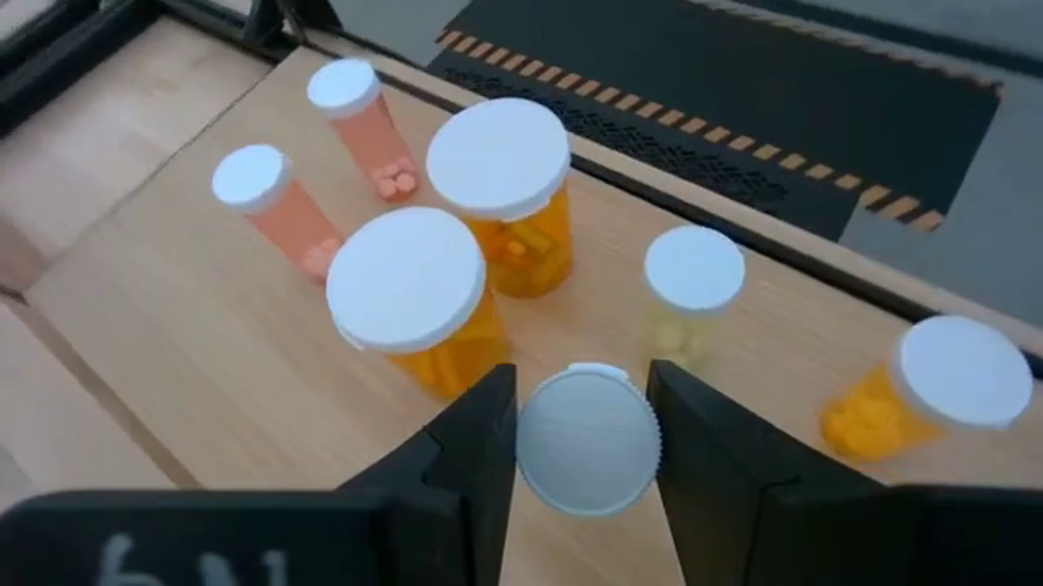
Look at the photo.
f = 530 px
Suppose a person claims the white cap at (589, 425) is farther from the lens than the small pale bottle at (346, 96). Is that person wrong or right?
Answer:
Wrong
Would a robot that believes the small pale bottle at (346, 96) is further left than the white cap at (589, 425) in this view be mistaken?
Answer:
No
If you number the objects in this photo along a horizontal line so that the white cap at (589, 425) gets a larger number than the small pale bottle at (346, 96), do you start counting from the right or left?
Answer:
Left
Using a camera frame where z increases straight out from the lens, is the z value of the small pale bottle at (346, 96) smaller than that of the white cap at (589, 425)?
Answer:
No
